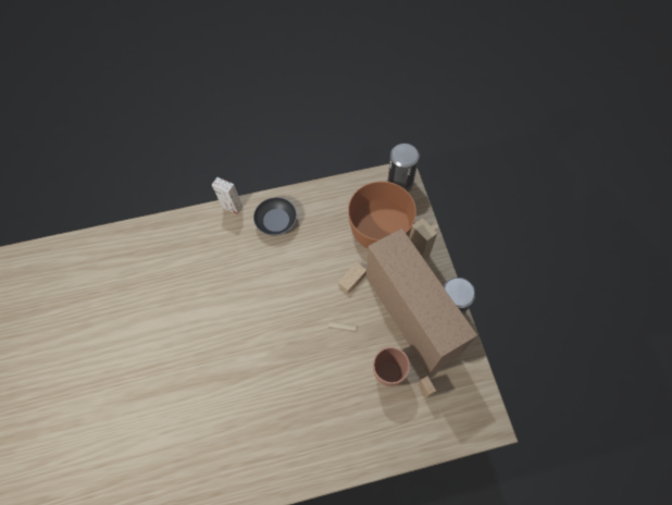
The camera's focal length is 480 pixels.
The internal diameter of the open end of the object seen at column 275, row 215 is 0.101m.
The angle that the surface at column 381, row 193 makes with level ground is 83°.
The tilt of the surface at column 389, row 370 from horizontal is 1°.
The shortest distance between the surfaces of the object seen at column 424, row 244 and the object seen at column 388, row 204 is 0.010m.
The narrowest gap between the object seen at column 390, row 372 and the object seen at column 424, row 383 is 0.030m.
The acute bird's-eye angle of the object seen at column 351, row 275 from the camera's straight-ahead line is 45°.
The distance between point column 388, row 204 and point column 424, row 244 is 0.192m.
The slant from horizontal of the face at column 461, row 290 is 0°.
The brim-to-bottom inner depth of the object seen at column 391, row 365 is 0.080m.
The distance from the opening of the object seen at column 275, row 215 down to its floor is 0.021m.
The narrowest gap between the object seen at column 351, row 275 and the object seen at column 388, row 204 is 0.047m.
